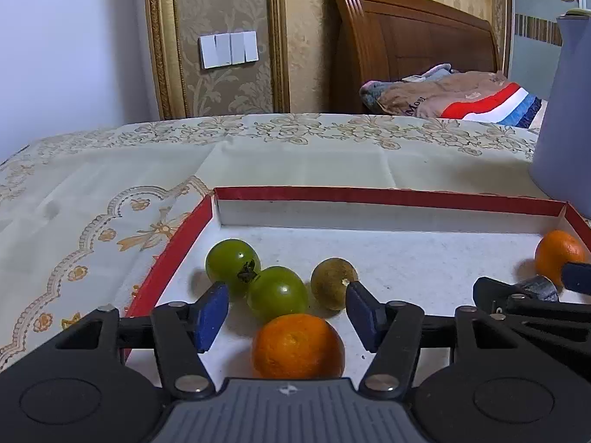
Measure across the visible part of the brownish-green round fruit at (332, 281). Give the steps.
Real size ≈ 2.9 cm
Opposite edges: (321, 304), (343, 259)
Apparent size = √((343 − 321)² + (304 − 259)²) = 50 px
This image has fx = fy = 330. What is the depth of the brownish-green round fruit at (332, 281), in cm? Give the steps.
Distance from the camera = focal length × real size ÷ apparent size = 330 × 2.9 ÷ 50 = 19.1 cm
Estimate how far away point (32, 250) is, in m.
0.237
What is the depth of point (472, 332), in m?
0.075
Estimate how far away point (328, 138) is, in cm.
42.4
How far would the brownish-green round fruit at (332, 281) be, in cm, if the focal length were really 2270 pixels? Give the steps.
Distance from the camera = focal length × real size ÷ apparent size = 2270 × 2.9 ÷ 50 = 131.7 cm
